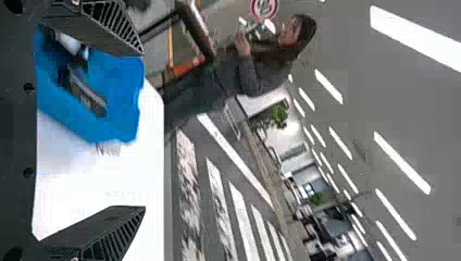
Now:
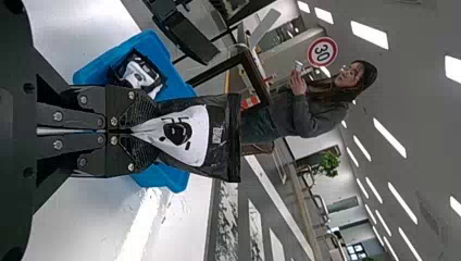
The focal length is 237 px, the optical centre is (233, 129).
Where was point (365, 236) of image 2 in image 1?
[313, 176]
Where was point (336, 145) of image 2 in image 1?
[284, 98]
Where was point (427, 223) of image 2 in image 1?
[359, 155]
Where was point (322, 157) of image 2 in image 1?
[272, 111]
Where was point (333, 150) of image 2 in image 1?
[282, 104]
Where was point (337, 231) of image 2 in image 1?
[290, 176]
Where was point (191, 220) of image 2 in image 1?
[148, 171]
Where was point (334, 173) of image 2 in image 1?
[283, 125]
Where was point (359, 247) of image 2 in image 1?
[308, 186]
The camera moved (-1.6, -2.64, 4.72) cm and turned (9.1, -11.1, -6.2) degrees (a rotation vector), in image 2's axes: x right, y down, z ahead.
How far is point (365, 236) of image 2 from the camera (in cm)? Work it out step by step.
In image 1: (313, 176)
Lens distortion: small
With the camera's turn undone = (313, 176) rotated by (-9.1, 11.1, 6.2) degrees = (366, 236)
Parallax in x = 366 − 365 = 1 px, too small to triangulate
Depth ≈ 668.8 cm
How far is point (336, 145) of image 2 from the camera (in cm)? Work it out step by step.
In image 1: (284, 98)
Lens distortion: small
With the camera's turn undone = (284, 98) rotated by (-9.1, 11.1, 6.2) degrees = (336, 144)
Parallax in y = 144 − 145 = -1 px, too small to triangulate
Depth ≈ 726.9 cm
